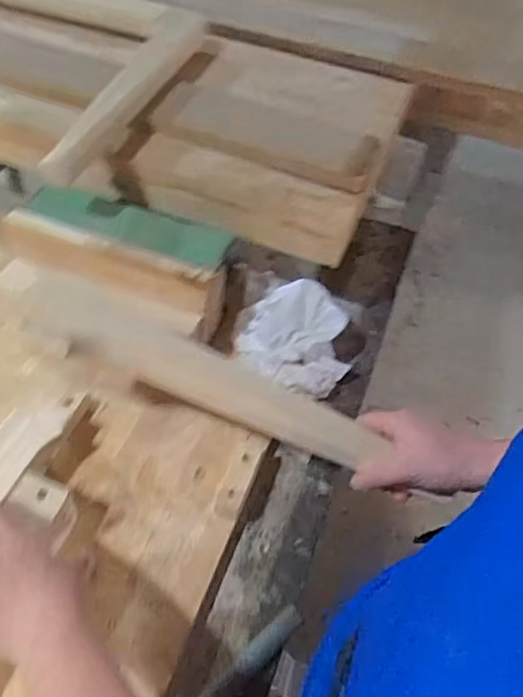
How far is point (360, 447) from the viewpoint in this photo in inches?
21.36

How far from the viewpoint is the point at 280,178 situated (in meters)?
0.723

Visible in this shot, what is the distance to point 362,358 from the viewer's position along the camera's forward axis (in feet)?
2.538

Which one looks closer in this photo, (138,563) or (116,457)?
(138,563)

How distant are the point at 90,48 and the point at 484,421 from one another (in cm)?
135.3

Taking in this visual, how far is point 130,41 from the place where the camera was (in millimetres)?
874

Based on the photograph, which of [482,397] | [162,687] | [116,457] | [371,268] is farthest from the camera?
[482,397]

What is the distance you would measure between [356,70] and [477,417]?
1.083 meters

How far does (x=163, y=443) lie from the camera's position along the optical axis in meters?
0.638

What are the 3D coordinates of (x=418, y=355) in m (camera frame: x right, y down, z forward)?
(0.464, 0.025, 1.834)

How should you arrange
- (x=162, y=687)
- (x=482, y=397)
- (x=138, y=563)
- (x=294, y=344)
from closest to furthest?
(x=162, y=687), (x=138, y=563), (x=294, y=344), (x=482, y=397)

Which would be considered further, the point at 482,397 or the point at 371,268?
the point at 482,397

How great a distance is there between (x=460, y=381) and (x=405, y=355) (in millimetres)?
172

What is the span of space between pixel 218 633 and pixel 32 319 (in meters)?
0.332

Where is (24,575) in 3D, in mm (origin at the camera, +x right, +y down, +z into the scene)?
(-167, 160, 401)

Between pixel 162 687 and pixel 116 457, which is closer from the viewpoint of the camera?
pixel 162 687

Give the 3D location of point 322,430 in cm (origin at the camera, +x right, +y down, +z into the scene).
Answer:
(5.4, 7.4, 54.2)

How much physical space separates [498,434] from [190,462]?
1.279 metres

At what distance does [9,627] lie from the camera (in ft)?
1.227

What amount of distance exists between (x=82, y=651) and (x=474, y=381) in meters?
1.630

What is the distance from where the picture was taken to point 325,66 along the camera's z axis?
3.061 feet

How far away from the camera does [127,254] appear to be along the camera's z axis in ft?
2.110

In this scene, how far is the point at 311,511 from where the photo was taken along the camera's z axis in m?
0.632
